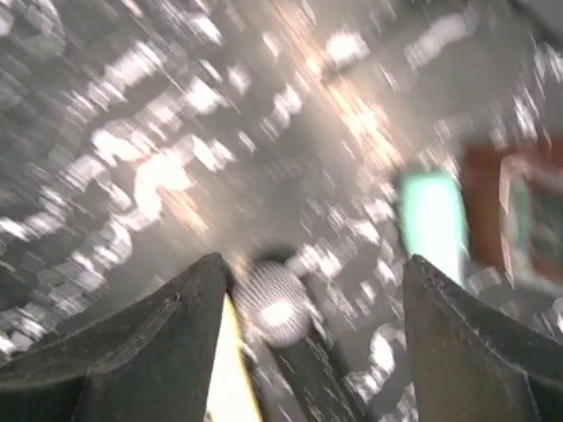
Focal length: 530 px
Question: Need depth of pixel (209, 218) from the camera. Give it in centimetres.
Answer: 40.9 cm

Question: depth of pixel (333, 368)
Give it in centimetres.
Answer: 43.2 cm

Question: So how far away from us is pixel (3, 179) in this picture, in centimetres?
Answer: 40.7 cm

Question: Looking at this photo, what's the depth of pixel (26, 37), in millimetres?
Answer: 384 mm

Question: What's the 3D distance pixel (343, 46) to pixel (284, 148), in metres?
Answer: 0.085 m

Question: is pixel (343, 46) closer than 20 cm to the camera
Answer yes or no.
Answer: no

